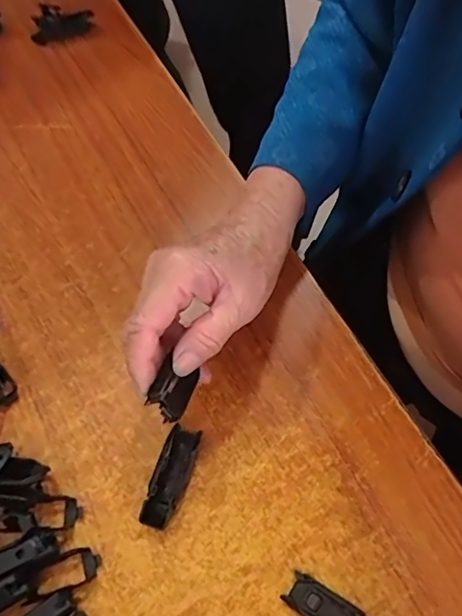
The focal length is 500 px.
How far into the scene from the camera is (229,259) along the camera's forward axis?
30.3 cm

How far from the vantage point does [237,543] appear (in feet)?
1.037

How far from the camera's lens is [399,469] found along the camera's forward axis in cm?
32.7

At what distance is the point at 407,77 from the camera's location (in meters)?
0.311

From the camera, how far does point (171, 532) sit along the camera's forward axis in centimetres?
32.2

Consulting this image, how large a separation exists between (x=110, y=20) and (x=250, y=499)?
1.507ft

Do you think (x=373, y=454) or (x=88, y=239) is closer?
(x=373, y=454)

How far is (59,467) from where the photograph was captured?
1.143 feet

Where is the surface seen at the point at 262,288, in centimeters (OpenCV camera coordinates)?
(2.0, -1.2, 31.1)

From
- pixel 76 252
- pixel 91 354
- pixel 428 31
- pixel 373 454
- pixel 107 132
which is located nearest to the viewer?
pixel 428 31

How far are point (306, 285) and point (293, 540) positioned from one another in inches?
7.39

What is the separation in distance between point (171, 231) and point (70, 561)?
258mm

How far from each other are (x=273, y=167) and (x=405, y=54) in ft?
0.327

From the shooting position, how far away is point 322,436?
342mm

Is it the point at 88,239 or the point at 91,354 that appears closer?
the point at 91,354

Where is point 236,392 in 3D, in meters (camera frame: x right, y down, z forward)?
(0.004, 0.063, 0.365)

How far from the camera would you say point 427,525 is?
0.309 metres

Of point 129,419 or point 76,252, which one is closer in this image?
point 129,419

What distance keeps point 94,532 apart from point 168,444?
0.247ft

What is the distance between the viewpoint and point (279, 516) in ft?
1.052

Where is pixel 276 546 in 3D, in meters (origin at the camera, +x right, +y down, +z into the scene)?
(0.030, 0.156, 0.313)

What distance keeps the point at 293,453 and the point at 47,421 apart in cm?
17.8

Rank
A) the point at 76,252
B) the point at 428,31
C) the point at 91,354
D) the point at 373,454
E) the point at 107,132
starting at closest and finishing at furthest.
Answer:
the point at 428,31, the point at 373,454, the point at 91,354, the point at 76,252, the point at 107,132
